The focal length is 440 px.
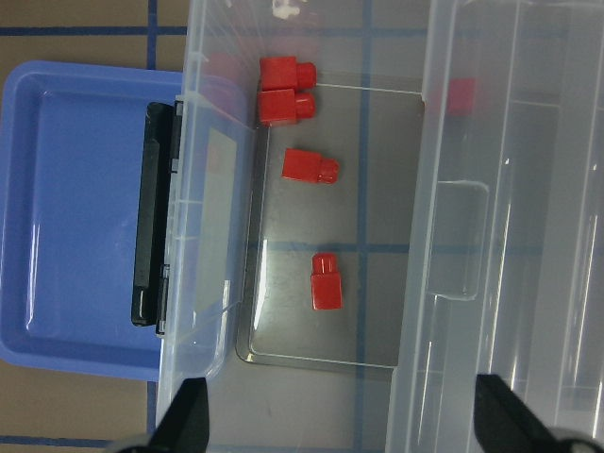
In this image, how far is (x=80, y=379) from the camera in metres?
0.503

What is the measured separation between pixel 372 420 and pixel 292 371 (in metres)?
0.106

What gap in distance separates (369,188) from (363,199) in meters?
0.014

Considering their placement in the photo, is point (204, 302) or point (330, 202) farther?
point (330, 202)

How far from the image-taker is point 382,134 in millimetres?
481

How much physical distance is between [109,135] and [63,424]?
0.338 metres

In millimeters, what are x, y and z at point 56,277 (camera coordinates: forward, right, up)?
(499, -284, -57)

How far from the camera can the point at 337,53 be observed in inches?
18.51

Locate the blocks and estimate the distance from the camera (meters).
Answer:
(326, 279), 0.453 meters

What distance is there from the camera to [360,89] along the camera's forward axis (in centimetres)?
47.8

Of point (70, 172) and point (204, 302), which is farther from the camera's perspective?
point (70, 172)

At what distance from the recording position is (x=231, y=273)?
450 millimetres

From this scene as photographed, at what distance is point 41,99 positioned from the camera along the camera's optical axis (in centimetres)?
48.8

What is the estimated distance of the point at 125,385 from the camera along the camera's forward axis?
502 millimetres

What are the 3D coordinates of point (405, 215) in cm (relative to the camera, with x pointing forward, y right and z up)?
(48.5, 11.2, 1.4)

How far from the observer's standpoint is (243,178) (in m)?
0.456

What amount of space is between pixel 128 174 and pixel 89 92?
0.326 feet
